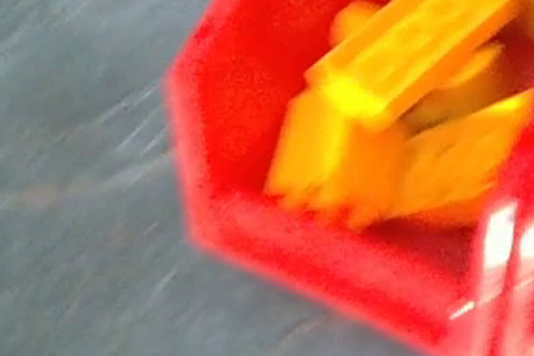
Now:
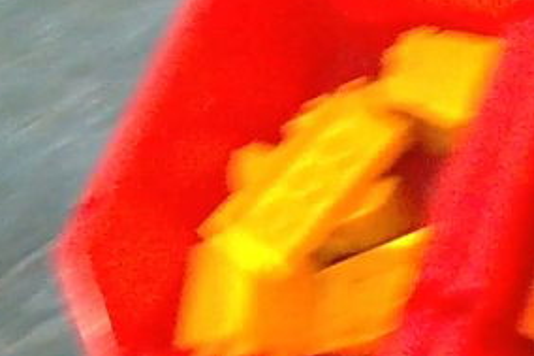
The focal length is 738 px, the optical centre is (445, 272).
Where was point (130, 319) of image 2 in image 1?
[226, 156]
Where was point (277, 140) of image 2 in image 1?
[385, 1]
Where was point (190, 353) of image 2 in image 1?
[281, 198]
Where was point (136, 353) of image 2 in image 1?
[227, 191]
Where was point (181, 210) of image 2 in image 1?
[284, 57]
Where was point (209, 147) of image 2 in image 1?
[317, 2]
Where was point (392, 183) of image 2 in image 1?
[493, 52]
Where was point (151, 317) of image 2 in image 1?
[245, 158]
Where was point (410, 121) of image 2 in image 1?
out of view
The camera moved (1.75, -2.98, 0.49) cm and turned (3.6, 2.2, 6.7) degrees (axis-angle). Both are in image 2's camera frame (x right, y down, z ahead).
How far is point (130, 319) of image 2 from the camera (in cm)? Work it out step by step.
Same point in image 1: (226, 156)
Lens distortion: small
Corrected for the turn = (226, 156) rotated by (-3.6, -2.2, -6.7) degrees = (187, 230)
Shift in y = 230 - 319 = -89 px
Pixels from centre = 230 - 272 = -42 px
Depth = (focal length × move down - pixels from centre × move ahead) / shift = (738 × (-2.98) - (-42) × 0.49) / (-89) = (-2199.24 - (-20.58)) / (-89) = -2178.66 / (-89) = 24.5 cm
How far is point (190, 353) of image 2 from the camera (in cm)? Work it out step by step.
Same point in image 1: (281, 198)
Lens distortion: small
Corrected for the turn = (281, 198) rotated by (-3.6, -2.2, -6.7) degrees = (247, 265)
Shift in y = 265 - 353 = -88 px
Pixels from centre = 265 - 272 = -7 px
Depth = (focal length × move down - pixels from centre × move ahead) / shift = (738 × (-2.98) - (-7) × 0.49) / (-88) = (-2199.24 - (-3.43)) / (-88) = -2195.81 / (-88) = 25.0 cm
